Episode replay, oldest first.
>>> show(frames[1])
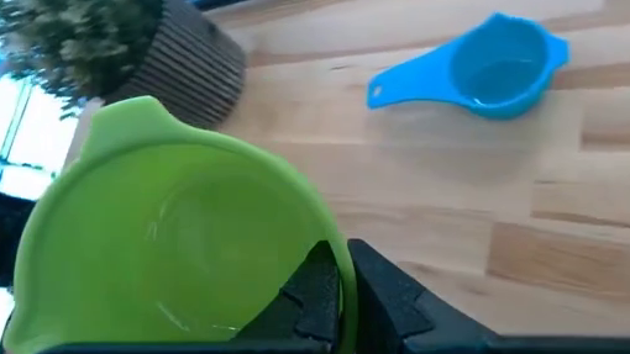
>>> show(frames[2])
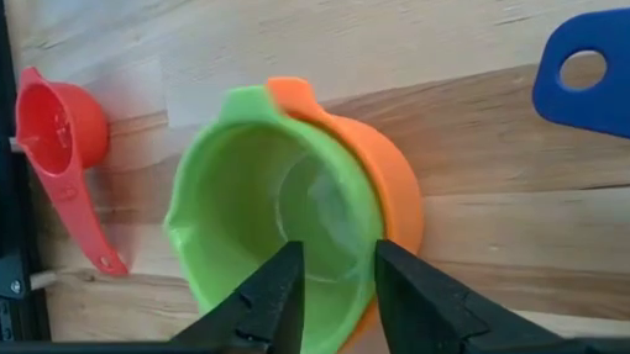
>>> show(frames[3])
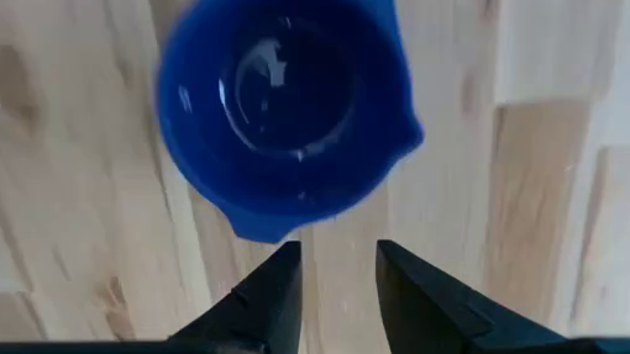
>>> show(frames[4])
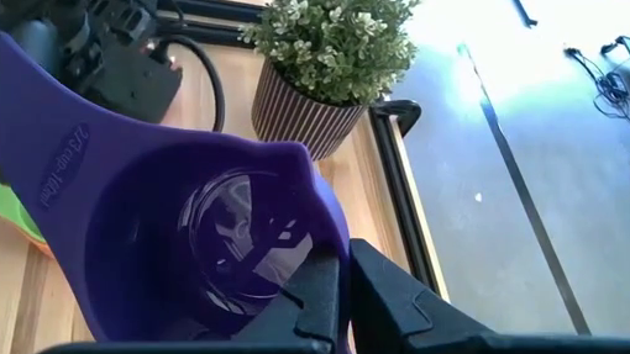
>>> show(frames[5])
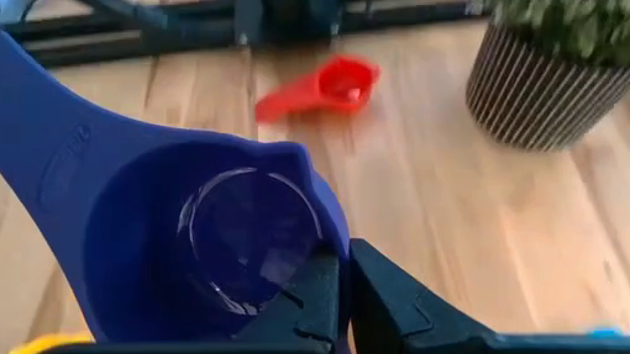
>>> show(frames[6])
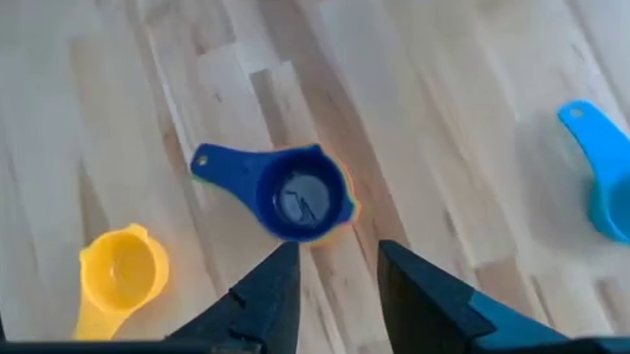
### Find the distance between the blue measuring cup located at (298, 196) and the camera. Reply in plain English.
Looks like 359 mm.

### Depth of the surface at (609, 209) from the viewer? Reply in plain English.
It's roughly 334 mm from the lens.

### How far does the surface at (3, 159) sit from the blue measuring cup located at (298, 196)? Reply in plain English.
roughly 324 mm

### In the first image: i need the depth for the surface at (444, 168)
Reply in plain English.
It's 305 mm away.

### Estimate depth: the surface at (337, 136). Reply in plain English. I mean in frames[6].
Estimated at 389 mm.

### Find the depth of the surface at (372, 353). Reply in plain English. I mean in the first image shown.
76 mm from the camera.

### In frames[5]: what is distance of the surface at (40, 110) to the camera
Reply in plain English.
I'd estimate 126 mm.

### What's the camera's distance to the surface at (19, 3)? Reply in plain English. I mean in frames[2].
Around 302 mm.

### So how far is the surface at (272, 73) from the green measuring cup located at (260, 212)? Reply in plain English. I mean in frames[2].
Straight line: 70 mm.

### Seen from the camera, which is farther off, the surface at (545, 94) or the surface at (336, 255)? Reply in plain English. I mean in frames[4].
Looks like the surface at (545, 94).

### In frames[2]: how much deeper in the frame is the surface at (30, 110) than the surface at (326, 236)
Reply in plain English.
The surface at (30, 110) sits 93 mm further back.

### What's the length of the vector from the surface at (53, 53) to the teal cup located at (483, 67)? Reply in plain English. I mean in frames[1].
Roughly 334 mm.

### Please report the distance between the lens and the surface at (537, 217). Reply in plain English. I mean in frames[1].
It's about 262 mm away.

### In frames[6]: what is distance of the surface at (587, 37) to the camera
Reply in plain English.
Around 384 mm.

